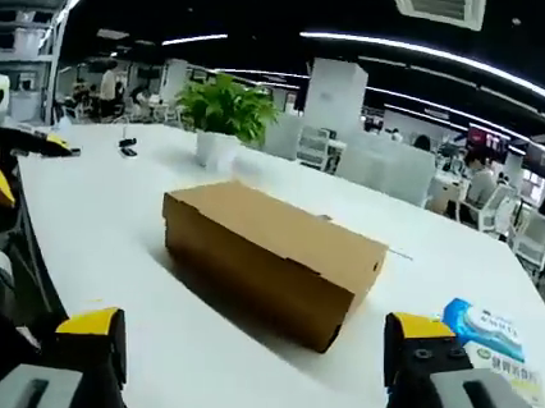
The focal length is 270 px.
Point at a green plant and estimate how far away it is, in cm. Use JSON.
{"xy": [220, 106], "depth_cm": 85.6}
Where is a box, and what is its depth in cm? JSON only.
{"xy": [271, 260], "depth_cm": 28.1}
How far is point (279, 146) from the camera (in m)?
2.090
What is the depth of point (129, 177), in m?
0.719
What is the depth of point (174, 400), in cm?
18.1
